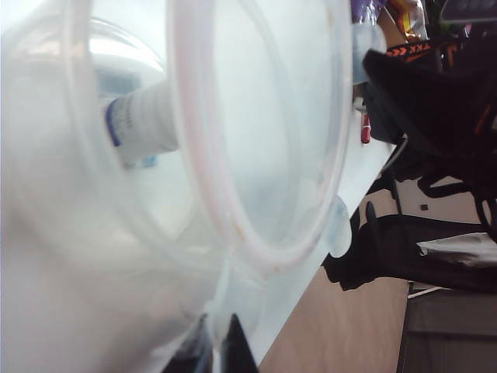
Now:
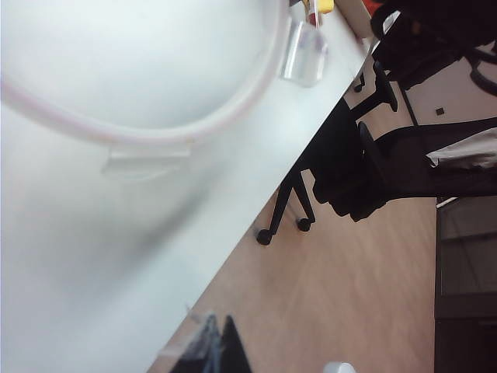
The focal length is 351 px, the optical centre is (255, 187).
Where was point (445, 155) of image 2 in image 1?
[433, 247]
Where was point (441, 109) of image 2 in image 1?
[425, 206]
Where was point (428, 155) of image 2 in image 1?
[419, 243]
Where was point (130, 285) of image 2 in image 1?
[272, 278]
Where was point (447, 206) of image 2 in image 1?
[418, 298]
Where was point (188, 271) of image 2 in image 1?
[294, 281]
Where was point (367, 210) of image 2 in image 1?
[355, 283]
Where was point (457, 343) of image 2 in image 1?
out of view
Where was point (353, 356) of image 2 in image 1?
out of view
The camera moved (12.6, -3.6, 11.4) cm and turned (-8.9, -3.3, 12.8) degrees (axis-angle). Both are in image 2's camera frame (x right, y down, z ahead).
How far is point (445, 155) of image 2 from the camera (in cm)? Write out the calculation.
Same point in image 1: (433, 247)
Lens distortion: small
Corrected for the turn = (433, 247) rotated by (8.9, 3.3, -12.8) degrees = (461, 149)
Disparity in x = 461 - 445 = 16 px
Pixels from centre = 461 - 255 = 206 px
Depth = (focal length × move right - pixels from centre × move ahead) / disparity = (351 × 12.6 - 206 × 11.4) / 16 = (4422.6 - 2348.4) / 16 = 2074.2 / 16 = 129.6 cm
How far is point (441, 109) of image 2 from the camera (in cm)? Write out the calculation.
Same point in image 1: (425, 206)
Lens distortion: small
Corrected for the turn = (425, 206) rotated by (8.9, 3.3, -12.8) degrees = (447, 109)
Disparity in x = 447 - 441 = 6 px, too small to triangulate
Depth by eye ≈ 369.6 cm
